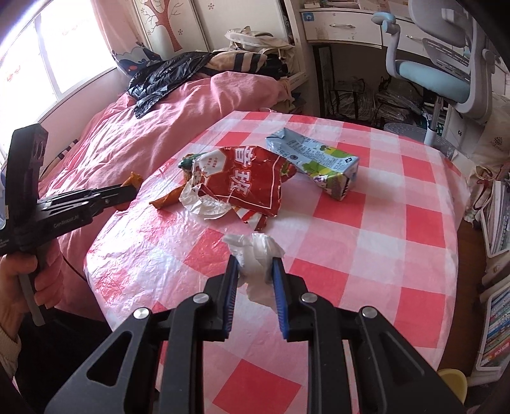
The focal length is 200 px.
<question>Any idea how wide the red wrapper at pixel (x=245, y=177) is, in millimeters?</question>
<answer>77 mm</answer>
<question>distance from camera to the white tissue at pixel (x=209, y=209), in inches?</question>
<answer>9.8 in</answer>
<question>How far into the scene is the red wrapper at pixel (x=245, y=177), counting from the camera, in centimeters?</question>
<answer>24.0 cm</answer>
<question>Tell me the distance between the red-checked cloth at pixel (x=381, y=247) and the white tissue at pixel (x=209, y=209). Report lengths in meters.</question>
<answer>0.209 m</answer>
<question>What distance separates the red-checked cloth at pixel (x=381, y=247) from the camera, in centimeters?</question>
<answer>17.1 cm</answer>
